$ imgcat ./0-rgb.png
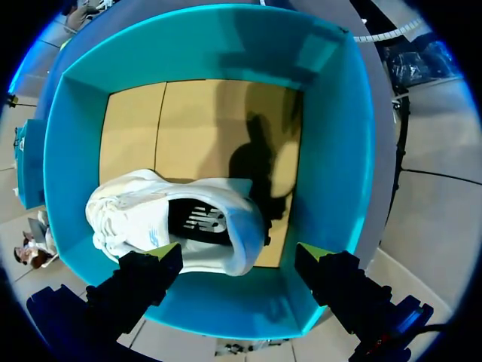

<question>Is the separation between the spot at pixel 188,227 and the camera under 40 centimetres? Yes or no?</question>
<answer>Yes</answer>
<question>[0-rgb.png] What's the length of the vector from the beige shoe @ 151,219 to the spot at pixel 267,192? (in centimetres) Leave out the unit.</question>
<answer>15.3</answer>
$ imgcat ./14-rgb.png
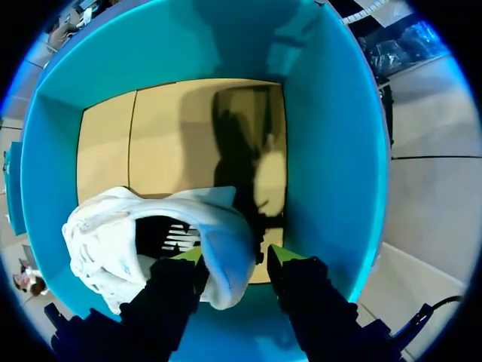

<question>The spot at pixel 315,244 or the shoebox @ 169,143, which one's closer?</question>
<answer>spot at pixel 315,244</answer>
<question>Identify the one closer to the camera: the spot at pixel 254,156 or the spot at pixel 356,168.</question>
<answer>spot at pixel 356,168</answer>
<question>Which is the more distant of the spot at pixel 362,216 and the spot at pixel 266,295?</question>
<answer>spot at pixel 266,295</answer>
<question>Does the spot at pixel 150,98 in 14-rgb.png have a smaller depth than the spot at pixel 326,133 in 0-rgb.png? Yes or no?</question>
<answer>No</answer>
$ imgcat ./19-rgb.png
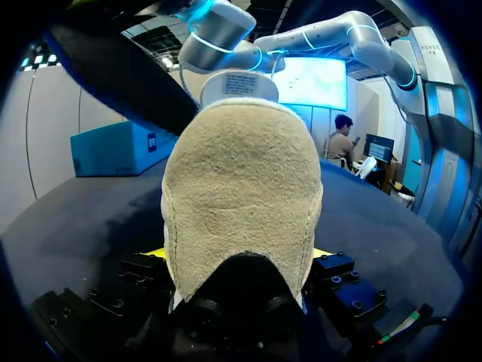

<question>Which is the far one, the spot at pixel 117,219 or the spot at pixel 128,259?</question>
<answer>spot at pixel 117,219</answer>
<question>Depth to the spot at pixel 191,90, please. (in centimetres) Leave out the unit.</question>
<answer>216.0</answer>
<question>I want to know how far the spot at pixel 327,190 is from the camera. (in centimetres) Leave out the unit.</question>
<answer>29.5</answer>
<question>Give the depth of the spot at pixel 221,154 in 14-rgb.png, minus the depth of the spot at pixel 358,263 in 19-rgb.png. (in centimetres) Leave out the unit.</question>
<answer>7.0</answer>
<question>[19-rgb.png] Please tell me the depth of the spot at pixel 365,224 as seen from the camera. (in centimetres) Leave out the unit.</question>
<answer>18.0</answer>
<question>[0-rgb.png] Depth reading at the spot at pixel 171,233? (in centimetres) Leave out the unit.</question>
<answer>18.4</answer>
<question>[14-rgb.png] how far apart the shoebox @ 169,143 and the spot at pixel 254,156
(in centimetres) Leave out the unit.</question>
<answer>10.7</answer>
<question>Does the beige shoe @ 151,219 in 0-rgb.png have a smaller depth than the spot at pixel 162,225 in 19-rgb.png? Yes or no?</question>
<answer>Yes</answer>
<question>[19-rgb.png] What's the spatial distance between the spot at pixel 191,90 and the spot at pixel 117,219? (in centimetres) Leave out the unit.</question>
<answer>259.4</answer>
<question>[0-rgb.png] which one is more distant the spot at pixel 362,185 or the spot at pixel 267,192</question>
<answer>spot at pixel 267,192</answer>
